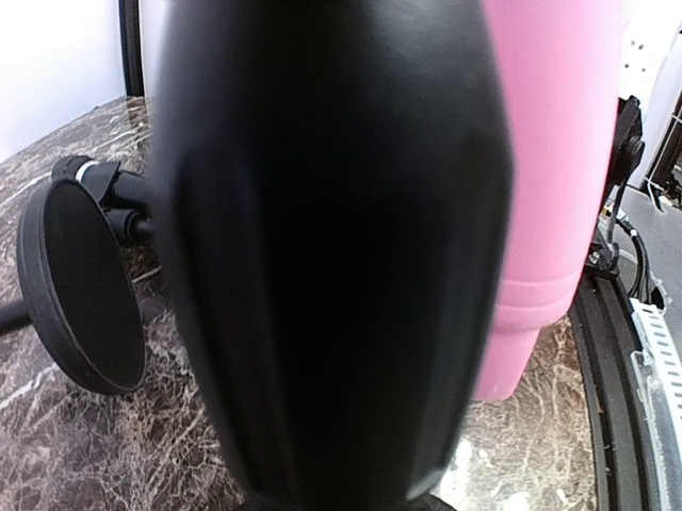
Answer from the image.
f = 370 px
real distance the surface at <87, 61> to the surface at <531, 470> - 0.803 m
range to the surface at <531, 470> - 0.156 m
depth order the surface at <75, 319> vs the surface at <87, 61> - farther - The surface at <87, 61>
the surface at <36, 408> → the surface at <29, 253> length - 0.117 m
the surface at <175, 454>-the surface at <598, 336> closer to camera - The surface at <175, 454>
3D dist the surface at <75, 319> to the surface at <175, 454> - 0.085 m
the surface at <36, 408> camera distance - 0.151 m
the surface at <29, 253> depth value - 0.104 m
